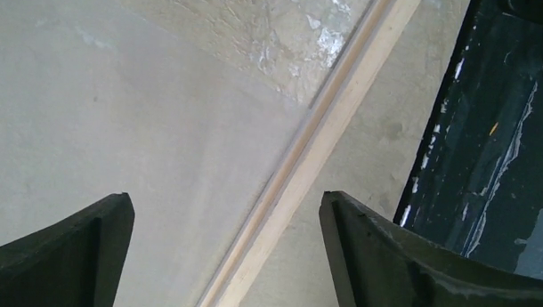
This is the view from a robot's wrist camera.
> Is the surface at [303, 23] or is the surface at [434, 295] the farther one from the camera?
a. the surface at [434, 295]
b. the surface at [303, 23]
b
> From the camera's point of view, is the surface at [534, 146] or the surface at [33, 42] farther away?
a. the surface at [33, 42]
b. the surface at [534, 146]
b
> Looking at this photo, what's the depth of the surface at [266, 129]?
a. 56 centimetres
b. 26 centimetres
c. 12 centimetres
b
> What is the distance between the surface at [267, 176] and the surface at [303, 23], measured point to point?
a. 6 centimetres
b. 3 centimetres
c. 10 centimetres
c
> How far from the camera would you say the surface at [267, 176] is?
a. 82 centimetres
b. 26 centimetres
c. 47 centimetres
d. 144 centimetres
b
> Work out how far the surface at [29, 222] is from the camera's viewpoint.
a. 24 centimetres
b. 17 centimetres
a
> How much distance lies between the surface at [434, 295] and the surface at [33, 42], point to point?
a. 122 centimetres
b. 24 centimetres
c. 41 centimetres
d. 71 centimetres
b
